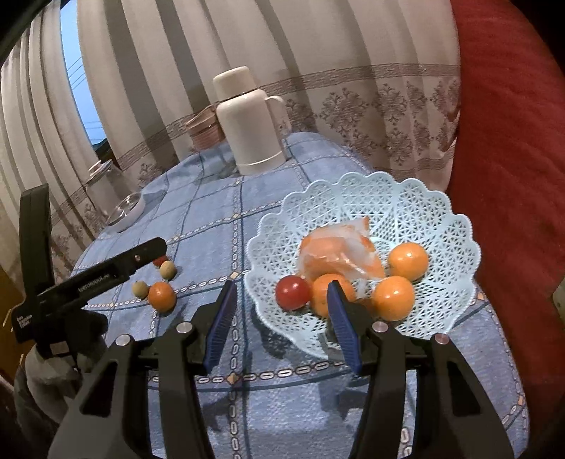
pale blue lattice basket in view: Y
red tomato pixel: (292, 292)
